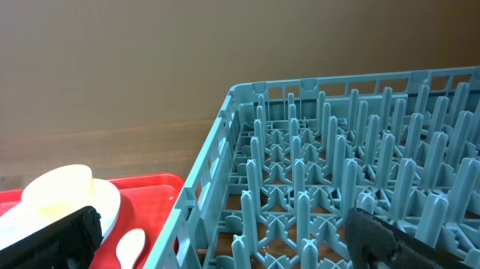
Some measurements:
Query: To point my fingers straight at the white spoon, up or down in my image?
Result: down
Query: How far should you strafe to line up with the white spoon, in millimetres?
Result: left by 113 mm
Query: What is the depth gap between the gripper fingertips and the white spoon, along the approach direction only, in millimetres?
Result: 156 mm
